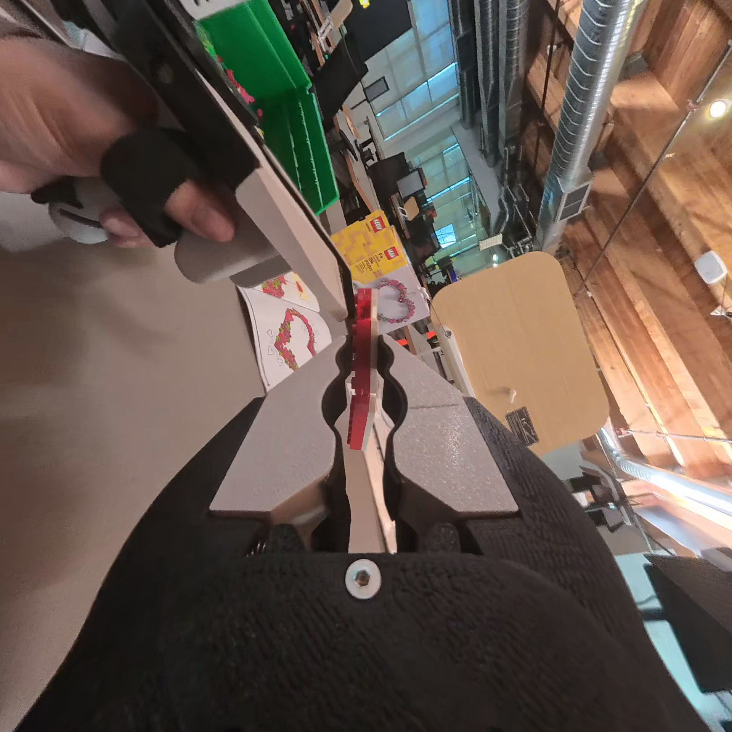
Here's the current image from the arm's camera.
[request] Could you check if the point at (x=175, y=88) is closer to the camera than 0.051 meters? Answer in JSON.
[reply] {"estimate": false}
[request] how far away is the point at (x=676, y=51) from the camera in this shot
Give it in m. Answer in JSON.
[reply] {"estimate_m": 2.703}
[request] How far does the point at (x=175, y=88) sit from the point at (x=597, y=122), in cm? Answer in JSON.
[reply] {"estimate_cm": 435.2}
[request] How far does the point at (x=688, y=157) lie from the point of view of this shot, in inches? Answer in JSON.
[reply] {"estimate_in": 110.2}
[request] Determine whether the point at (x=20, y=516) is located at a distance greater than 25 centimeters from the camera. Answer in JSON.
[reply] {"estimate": false}
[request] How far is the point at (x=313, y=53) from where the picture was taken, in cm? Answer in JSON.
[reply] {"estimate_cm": 271.2}
